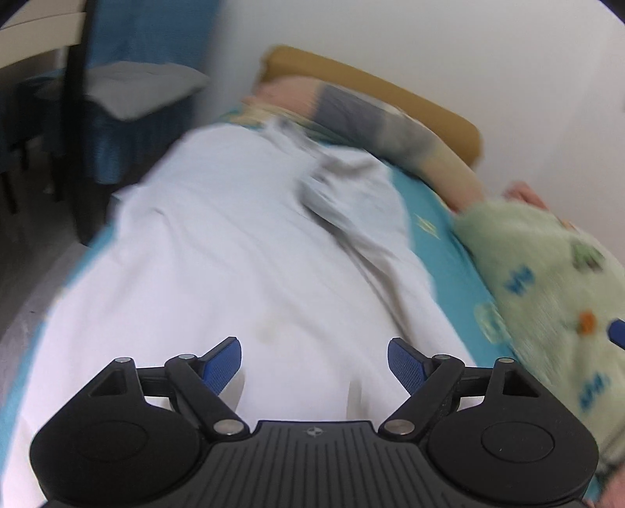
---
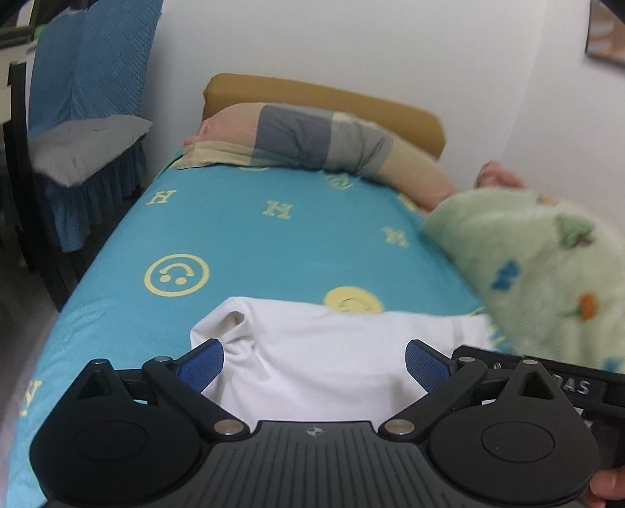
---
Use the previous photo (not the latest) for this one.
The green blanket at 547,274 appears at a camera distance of three hundred fifty-eight millimetres.
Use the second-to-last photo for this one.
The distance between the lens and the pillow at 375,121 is five hundred ninety-nine millimetres.
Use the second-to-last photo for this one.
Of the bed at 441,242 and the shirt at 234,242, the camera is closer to the shirt.
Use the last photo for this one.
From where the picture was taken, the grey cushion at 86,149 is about four hundred ninety millimetres away.
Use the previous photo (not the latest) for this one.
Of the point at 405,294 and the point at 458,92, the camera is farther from the point at 458,92.
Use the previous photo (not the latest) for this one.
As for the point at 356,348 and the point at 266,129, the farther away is the point at 266,129.
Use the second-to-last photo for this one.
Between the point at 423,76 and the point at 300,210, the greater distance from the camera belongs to the point at 423,76.
